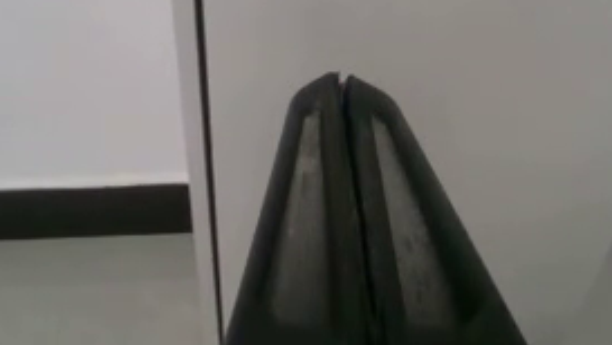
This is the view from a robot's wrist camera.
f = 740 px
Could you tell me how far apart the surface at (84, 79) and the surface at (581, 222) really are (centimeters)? 41 cm
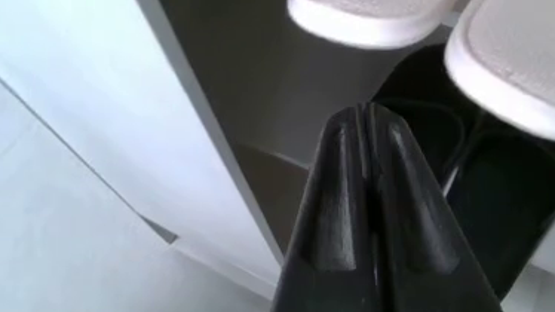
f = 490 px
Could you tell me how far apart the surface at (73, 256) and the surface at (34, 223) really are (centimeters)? 11 cm
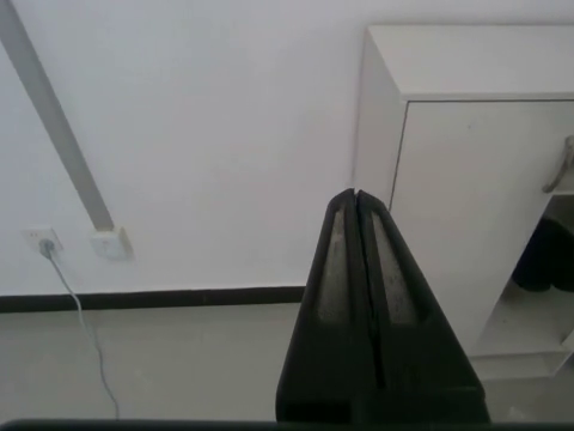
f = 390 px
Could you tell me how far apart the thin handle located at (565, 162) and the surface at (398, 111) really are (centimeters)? 23 cm
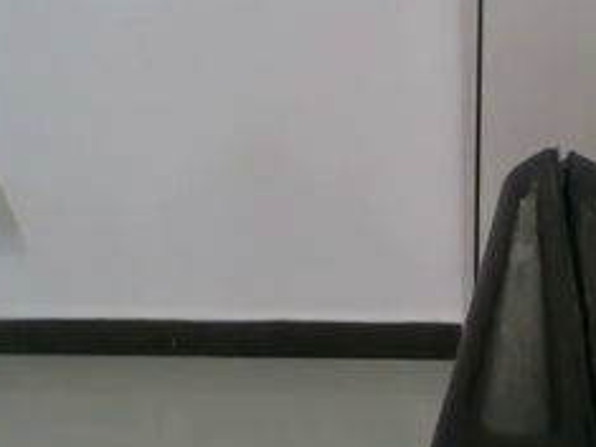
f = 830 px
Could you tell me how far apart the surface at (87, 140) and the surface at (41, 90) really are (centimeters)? 7 cm
